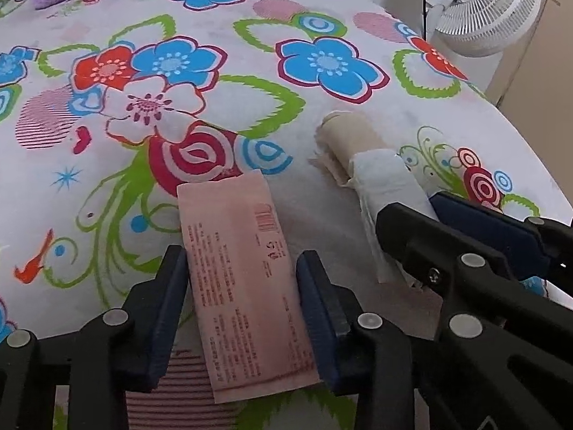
Planning a pinch grasp: is the pink packet narrower than the 18 mm finger gap? Write 1 for yes and 0 for no.
0

Tell me how far into the scene the pink packet sits, measured from the camera. Measure in millimetres. Reply in plain English.
Roughly 101 mm from the viewpoint.

